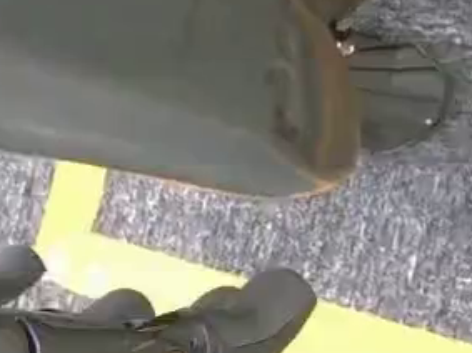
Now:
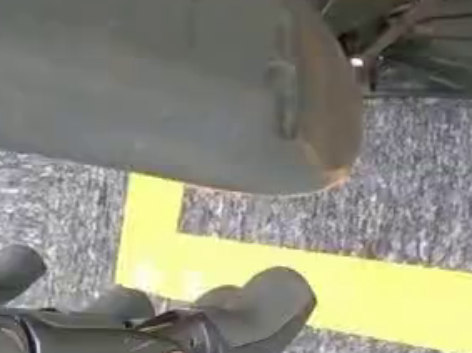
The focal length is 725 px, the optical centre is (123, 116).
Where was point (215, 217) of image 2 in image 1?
[127, 223]
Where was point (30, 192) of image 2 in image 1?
out of view
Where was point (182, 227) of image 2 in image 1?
[96, 228]
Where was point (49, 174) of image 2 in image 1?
out of view
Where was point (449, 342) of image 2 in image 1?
out of view
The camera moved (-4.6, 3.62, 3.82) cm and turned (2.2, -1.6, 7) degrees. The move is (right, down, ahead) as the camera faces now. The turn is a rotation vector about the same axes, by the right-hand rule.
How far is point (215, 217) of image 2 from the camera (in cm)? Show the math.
In image 1: (127, 223)
Lens distortion: small
With the camera's turn undone = (127, 223) rotated by (-2.2, 1.6, -7) degrees = (162, 249)
Parallax in x = 162 - 215 = -53 px
Pixels from centre = 162 - 123 = 39 px
Depth = (focal length * move right - pixels from centre * move ahead) / parallax = (725 * (-4.6) - 39 * 3.82) / (-53) = (-3335 - 148.98) / (-53) = -3483.98 / (-53) = 65.7 cm
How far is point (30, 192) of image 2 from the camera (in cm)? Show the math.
In image 1: out of view, so can't triangulate
Estimated depth ~ 78.0 cm
